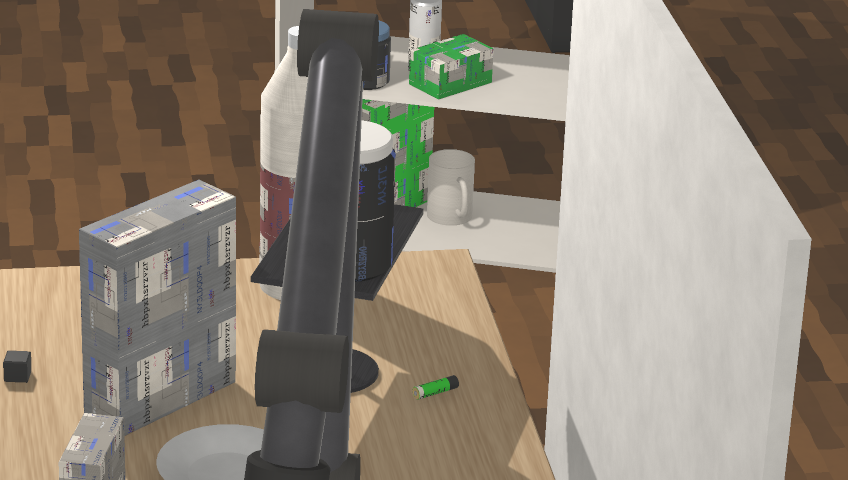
Based on this photo, what's the distance between the box near 159,304 and the battery near 435,387? Use feet. Round it. Reply in plain English. The segment joining the box near 159,304 and the battery near 435,387 has a length of 1 foot.
Distance of the box near 159,304 from the lens? Use feet. Round it. Reply in plain English. The box near 159,304 sits 9 feet from the camera.
How far away does pixel 193,435 sit from the point where this was shot? Use feet. Round it. Reply in plain English. Pixel 193,435 has a depth from the camera of 9 feet.
does the camera sit more than 4 feet from pixel 370,179
True or false? true
